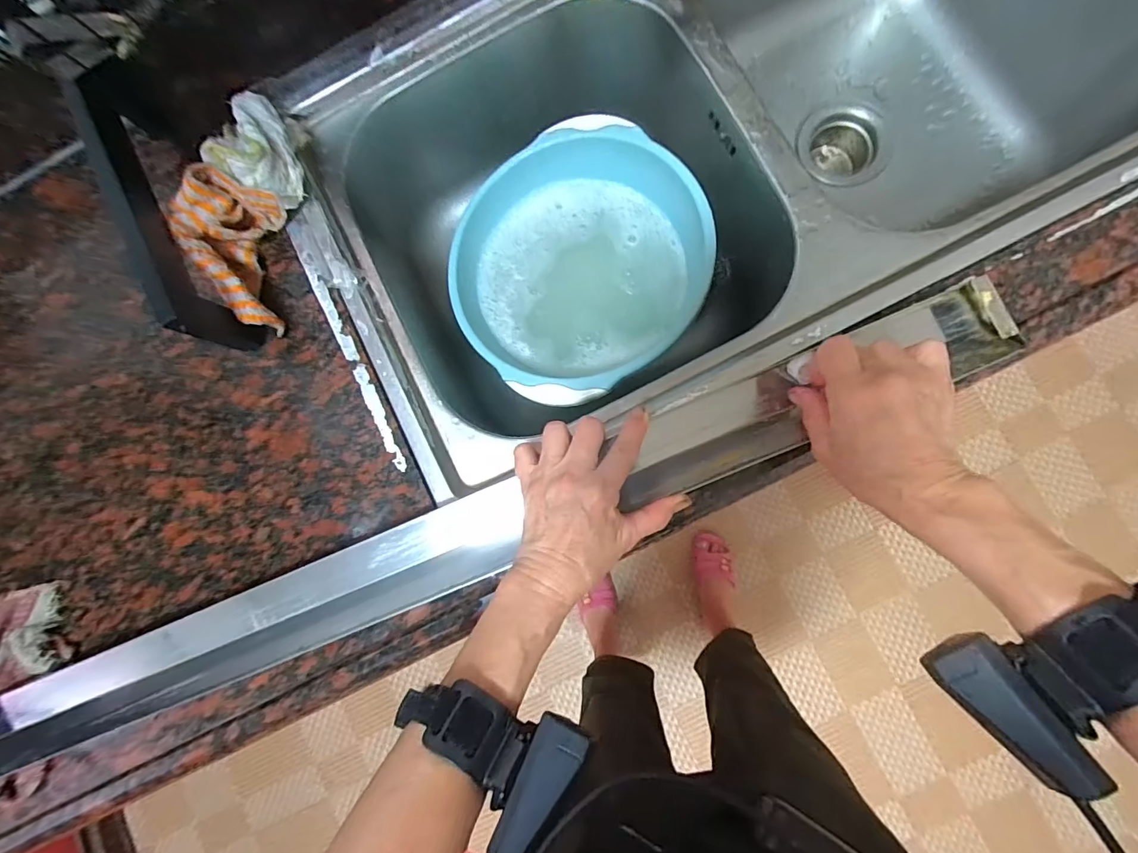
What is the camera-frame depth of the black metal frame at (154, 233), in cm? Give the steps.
Edges: (62, 84), (230, 348)
Actual size across the view ≈ 26.0 cm
Apparent size = √((230 - 62)² + (348 - 84)²) = 313 px
Focal length ≈ 480 px
Depth = focal length × actual size / apparent size = 480 × 26.0 / 313 = 39.9 cm
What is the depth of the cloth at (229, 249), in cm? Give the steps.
Edges: (187, 167), (282, 335)
Actual size across the view ≈ 16.6 cm
Apparent size = √((282 - 187)² + (335 - 167)²) = 193 px
Depth = focal length × actual size / apparent size = 480 × 16.6 / 193 = 41.3 cm
